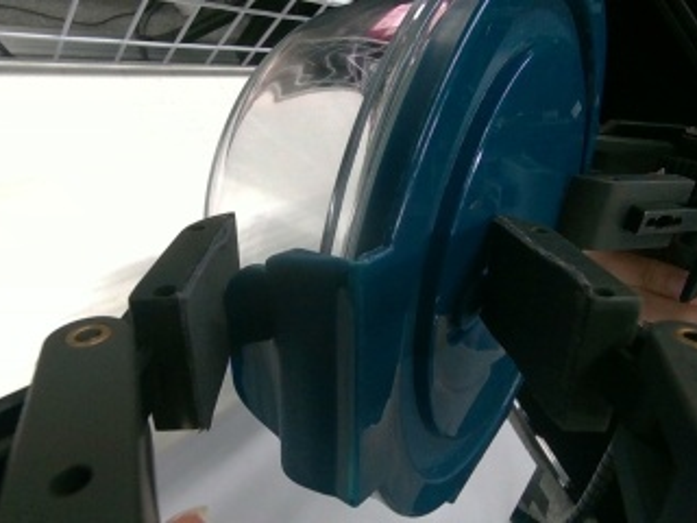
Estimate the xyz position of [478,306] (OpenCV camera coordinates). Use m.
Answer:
(0.032, 0.011, 0.117)

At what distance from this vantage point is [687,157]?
0.682ft

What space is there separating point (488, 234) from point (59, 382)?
8.8 cm

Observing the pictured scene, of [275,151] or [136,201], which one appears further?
[136,201]

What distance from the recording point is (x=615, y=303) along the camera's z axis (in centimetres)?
7.7

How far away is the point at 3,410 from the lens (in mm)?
65

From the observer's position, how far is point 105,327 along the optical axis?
0.071 meters

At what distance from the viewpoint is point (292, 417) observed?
0.090 m

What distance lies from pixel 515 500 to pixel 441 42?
1.943 ft

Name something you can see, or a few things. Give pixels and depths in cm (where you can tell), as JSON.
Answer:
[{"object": "dark blue lid", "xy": [482, 164], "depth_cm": 9.8}, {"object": "clear glass bowl", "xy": [297, 164]}]

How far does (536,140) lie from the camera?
12.6 centimetres

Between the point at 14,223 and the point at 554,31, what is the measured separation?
0.352 m

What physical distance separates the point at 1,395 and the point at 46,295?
70 millimetres

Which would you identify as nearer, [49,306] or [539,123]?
[539,123]

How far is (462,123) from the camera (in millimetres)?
90

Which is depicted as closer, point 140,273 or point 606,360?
point 606,360

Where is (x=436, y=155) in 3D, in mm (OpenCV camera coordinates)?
(16, -19, 85)

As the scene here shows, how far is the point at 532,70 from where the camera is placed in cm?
10.6
